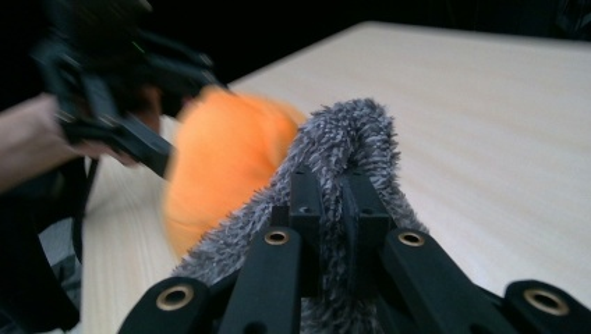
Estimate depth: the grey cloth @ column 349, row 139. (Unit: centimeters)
11.6 cm
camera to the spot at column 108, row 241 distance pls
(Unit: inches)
12.1 in
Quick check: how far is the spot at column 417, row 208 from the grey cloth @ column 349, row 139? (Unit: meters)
0.156 m
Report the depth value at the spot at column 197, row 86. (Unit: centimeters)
21.9 cm
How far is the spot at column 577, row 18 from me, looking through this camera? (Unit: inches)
52.5 in
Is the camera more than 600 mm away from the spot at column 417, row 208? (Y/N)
N
